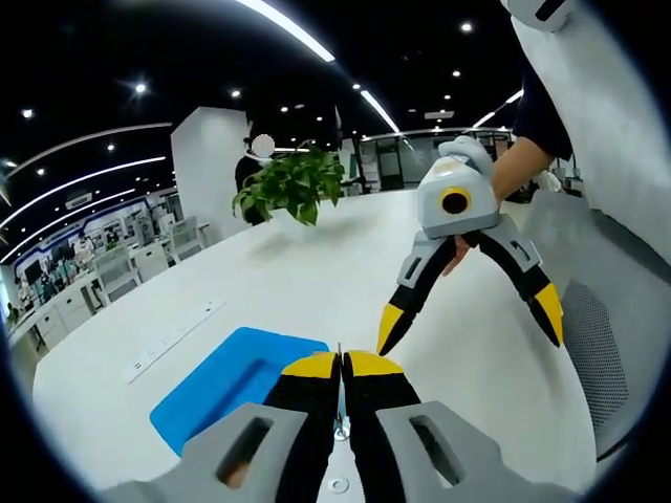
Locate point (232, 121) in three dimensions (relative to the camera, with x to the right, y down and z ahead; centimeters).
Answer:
(-179.5, -219.0, 289.6)

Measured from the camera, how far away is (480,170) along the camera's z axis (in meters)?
0.160

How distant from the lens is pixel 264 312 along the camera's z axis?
0.363m

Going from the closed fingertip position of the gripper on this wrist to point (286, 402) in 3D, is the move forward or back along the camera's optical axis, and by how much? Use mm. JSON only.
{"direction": "back", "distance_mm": 55}

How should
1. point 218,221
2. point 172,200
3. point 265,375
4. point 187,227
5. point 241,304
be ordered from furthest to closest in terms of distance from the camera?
point 172,200, point 218,221, point 187,227, point 241,304, point 265,375

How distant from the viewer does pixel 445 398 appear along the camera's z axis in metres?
0.156

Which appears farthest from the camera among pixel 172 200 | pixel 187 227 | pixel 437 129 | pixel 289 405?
pixel 437 129

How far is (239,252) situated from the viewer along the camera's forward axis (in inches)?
31.31

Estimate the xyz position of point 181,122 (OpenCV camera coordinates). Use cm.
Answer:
(-269.9, -222.5, 255.6)

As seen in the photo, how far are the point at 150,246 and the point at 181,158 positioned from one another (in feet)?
5.965

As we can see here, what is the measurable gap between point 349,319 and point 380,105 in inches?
206.43

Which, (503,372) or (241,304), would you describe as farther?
(241,304)

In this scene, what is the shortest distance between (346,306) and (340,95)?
15.158 feet

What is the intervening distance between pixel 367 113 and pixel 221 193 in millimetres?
3862

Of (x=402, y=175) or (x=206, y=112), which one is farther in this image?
(x=402, y=175)

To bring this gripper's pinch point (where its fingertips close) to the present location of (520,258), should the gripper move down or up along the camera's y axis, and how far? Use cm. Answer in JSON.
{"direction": "up", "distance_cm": 5.3}

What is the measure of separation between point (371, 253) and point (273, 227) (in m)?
0.740

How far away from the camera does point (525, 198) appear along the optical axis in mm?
3831

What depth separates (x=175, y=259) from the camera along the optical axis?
2136mm

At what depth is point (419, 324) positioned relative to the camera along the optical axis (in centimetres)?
27.0

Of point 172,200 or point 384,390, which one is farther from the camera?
point 172,200

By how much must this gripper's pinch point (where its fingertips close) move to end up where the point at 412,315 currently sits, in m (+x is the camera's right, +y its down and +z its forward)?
(0.065, 0.002, 0.079)

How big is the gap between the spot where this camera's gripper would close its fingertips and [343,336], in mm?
171

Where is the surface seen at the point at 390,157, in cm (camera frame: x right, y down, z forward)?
(132.5, -247.6, 531.9)

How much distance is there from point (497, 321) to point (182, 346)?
0.482 meters

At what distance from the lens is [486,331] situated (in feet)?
0.719

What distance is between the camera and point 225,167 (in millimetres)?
2873
